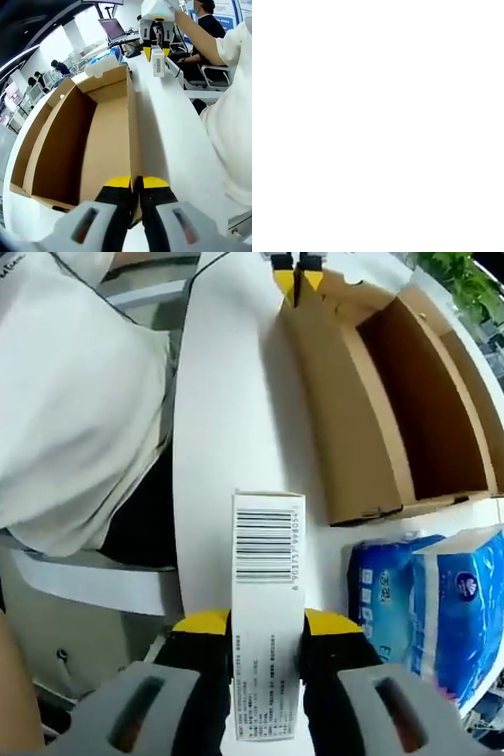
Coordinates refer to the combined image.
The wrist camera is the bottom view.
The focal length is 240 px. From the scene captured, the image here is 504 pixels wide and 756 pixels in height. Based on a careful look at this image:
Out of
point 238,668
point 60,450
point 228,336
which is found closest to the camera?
point 238,668

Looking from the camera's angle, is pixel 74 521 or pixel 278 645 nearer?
pixel 278 645

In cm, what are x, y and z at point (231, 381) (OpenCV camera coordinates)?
(-2.0, -11.9, 20.7)

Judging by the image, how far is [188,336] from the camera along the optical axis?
0.209 metres

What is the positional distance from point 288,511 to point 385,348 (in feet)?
1.061

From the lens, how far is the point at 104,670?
0.703 m

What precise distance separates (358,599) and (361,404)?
159mm

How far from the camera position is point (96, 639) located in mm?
730

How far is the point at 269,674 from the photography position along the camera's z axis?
0.236 feet

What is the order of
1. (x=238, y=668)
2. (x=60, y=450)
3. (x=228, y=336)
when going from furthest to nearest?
(x=228, y=336)
(x=60, y=450)
(x=238, y=668)

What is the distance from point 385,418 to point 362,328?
16.8 centimetres

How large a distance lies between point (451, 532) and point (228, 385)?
1.080 feet

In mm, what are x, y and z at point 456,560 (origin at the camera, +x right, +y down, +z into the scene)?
(114, 32, 93)

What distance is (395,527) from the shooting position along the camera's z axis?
0.213 metres

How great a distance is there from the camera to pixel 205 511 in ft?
0.598

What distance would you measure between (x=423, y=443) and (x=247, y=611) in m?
0.273

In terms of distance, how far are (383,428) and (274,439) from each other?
5.40 inches

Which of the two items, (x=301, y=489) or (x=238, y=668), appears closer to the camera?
(x=238, y=668)

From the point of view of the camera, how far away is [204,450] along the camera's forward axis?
190 millimetres

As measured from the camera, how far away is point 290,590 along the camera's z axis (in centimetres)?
8.1

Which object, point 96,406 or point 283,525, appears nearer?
point 283,525

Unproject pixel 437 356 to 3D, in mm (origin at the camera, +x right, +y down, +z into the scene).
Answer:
(211, -170, 167)

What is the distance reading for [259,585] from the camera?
0.264ft
